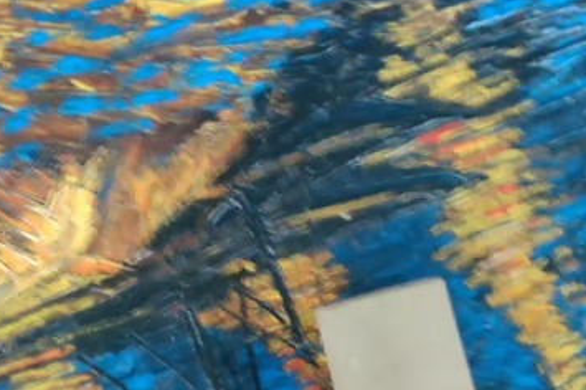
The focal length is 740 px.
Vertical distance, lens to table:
39.0cm.
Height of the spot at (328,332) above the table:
5.8cm.
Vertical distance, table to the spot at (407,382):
5.8cm.
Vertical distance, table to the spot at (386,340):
5.8cm.
